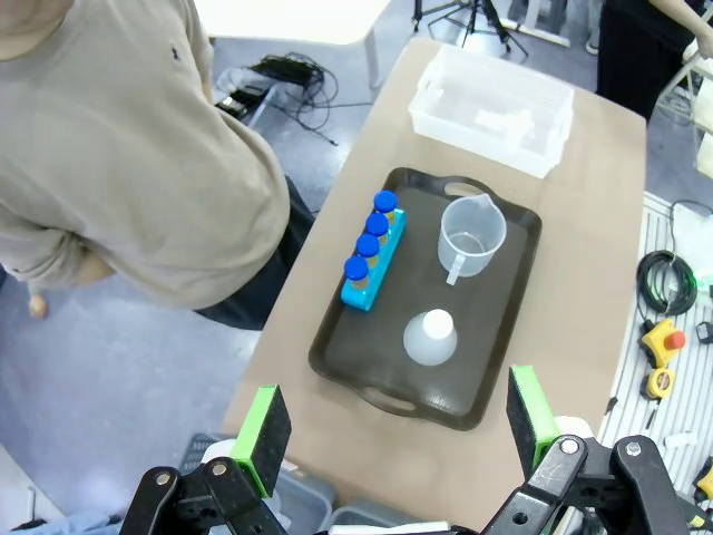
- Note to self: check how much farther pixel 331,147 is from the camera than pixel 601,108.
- About 109.5 centimetres.
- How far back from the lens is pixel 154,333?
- About 164.6 centimetres.
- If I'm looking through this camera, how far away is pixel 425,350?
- About 54.6 centimetres.
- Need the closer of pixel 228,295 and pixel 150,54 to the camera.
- Pixel 150,54.
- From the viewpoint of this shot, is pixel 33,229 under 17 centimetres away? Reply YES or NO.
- NO.
